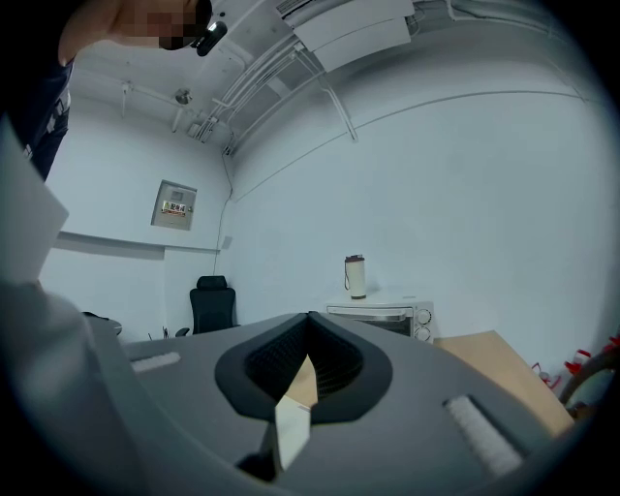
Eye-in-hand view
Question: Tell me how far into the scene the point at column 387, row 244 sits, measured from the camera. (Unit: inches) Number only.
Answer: 29.2

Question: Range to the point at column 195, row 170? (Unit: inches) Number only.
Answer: 61.6

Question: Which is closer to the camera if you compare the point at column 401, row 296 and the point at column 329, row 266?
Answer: point at column 401, row 296

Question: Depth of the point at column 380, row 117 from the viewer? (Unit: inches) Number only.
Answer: 31.3

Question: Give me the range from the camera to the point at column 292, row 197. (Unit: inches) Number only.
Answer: 47.6

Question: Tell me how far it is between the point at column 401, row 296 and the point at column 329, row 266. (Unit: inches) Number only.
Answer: 19.4

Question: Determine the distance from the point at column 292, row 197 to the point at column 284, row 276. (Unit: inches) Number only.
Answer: 26.3

